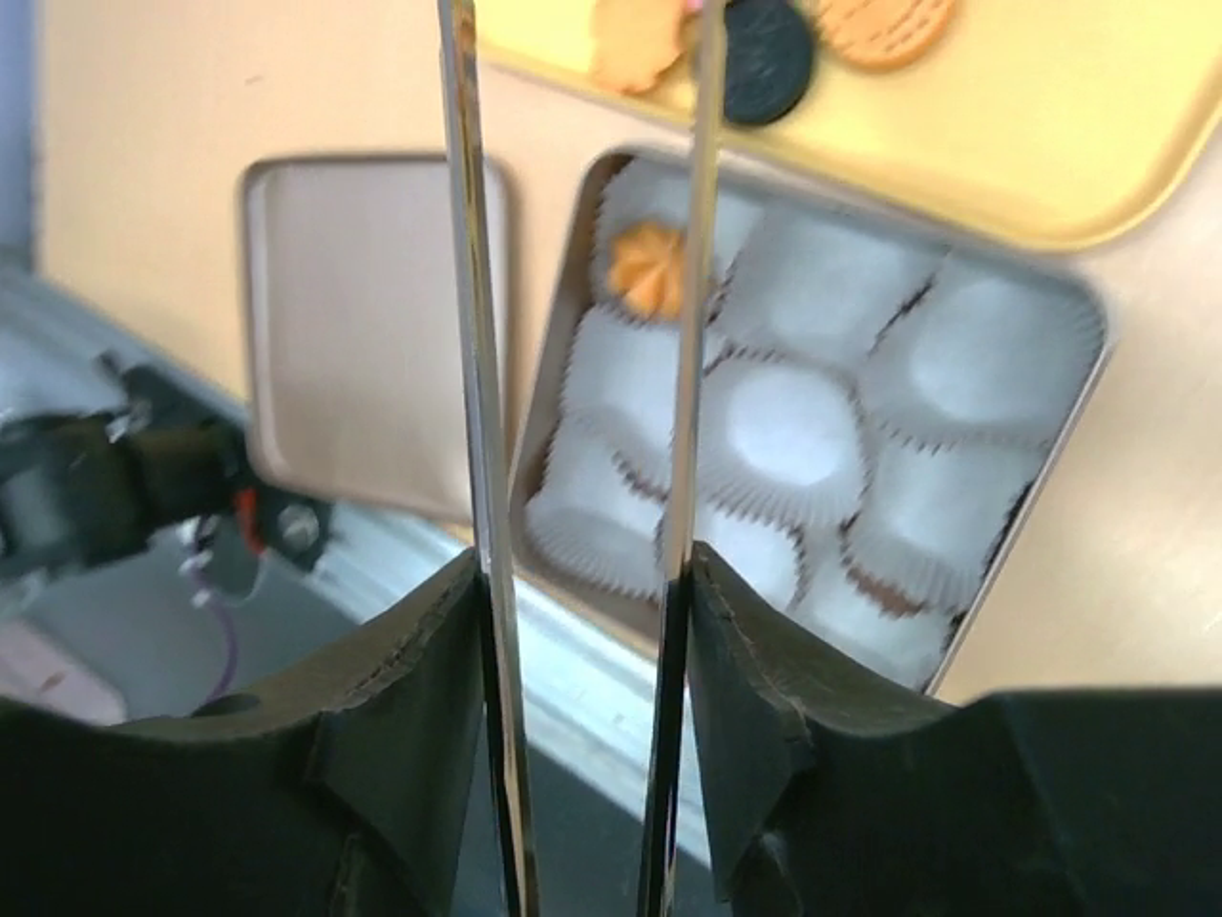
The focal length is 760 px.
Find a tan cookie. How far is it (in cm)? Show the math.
Pixel: (871, 33)
Opposite edges: (821, 35), (940, 35)
Span in pixels = 940 - 821 = 119 px
Actual span: about 4.0 cm
Depth = focal length * actual span / span in pixels = 760 * 4.0 / 119 = 25.5 cm
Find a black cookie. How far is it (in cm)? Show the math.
Pixel: (770, 37)
Opposite edges: (726, 63), (814, 63)
Span in pixels = 814 - 726 = 88 px
Actual span: about 3.3 cm
Depth = focal length * actual span / span in pixels = 760 * 3.3 / 88 = 28.5 cm
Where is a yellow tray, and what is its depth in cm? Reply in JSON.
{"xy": [1054, 115], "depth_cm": 24.9}
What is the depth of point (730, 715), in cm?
6.9
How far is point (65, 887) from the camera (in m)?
0.03
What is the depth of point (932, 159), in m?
0.27
